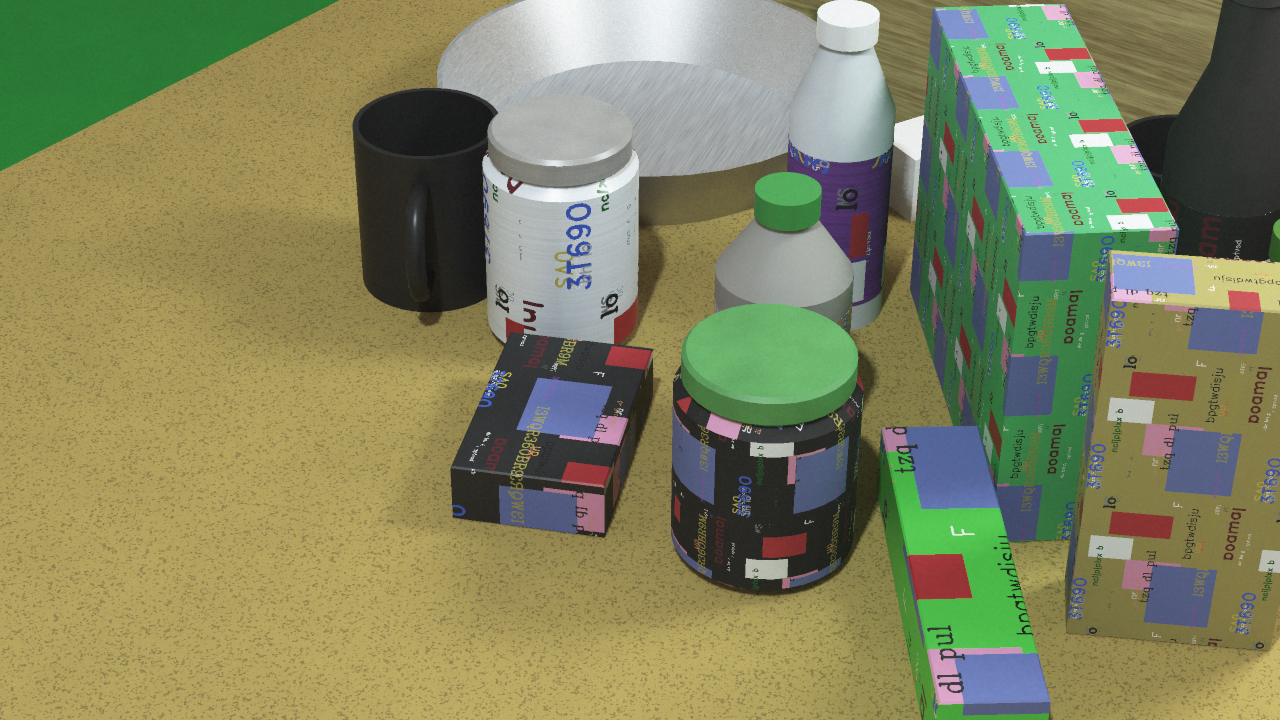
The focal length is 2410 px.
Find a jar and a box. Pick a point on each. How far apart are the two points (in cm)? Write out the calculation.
Jar: pixel (765, 446), depth ≈ 101.6 cm
Box: pixel (956, 578), depth ≈ 101.6 cm
Offset across the image ≈ 9.8 cm
Depth offset = 101.6 − 101.6 = 0.0 cm
Straight-line distance = √(offset across the image² + depth offset²) = √(9.8² + 0.0²) = 9.8 cm
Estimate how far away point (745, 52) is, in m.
1.461
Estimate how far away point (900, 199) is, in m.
1.332
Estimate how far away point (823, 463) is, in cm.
102.9
